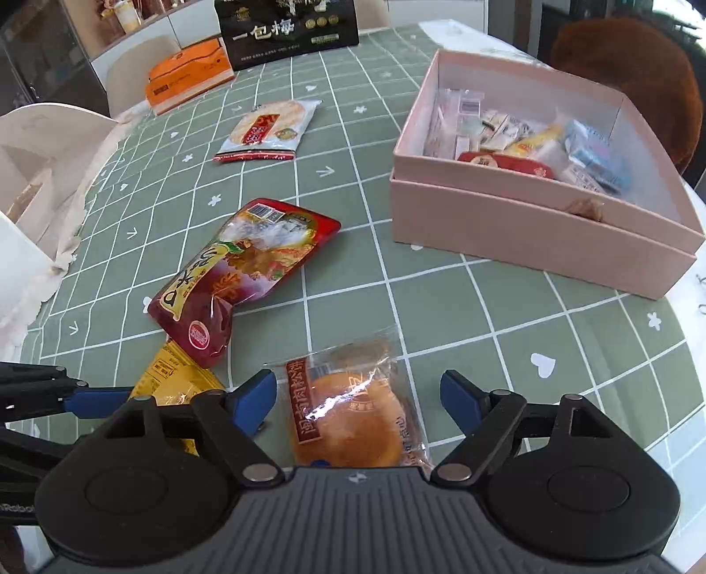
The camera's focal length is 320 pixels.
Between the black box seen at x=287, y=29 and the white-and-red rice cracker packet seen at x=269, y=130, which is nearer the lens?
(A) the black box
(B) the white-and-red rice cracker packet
(B)
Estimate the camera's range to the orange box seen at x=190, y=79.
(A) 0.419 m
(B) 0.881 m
(A)
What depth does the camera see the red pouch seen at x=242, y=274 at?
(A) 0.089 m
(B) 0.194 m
(B)
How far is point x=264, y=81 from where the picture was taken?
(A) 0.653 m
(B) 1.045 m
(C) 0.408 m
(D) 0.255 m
(C)
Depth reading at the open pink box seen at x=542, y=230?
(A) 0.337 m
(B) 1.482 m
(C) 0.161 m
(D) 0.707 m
(C)
